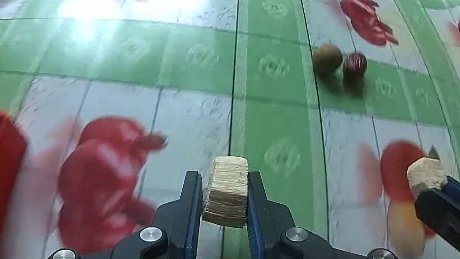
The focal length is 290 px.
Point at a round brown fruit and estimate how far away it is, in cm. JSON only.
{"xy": [326, 58], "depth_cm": 19.7}
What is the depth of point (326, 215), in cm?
15.6
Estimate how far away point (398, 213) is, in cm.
16.2
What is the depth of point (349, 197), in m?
0.164
